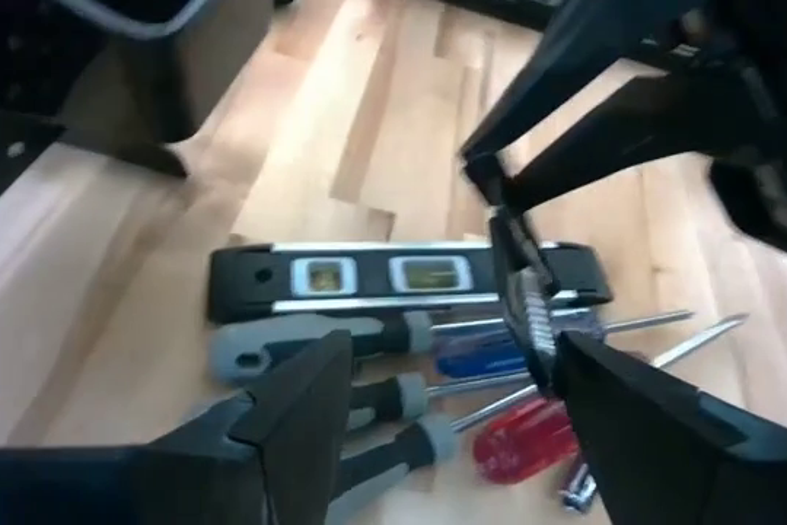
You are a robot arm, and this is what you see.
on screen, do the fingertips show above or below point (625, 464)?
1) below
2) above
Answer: 2
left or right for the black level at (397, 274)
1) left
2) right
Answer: 1
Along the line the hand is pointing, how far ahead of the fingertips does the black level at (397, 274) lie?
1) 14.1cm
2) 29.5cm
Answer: 1
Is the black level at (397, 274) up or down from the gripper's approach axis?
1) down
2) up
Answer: 1
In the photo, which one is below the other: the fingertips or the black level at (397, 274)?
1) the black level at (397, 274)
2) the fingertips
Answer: 2
